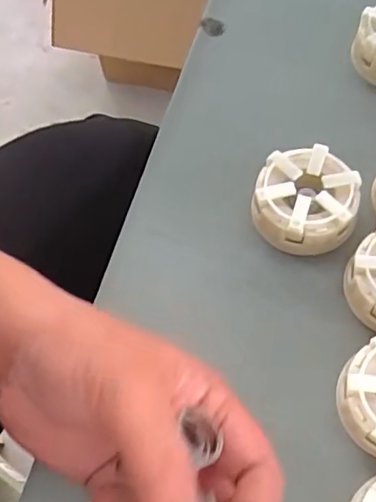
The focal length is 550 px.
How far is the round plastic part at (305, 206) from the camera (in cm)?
32.5
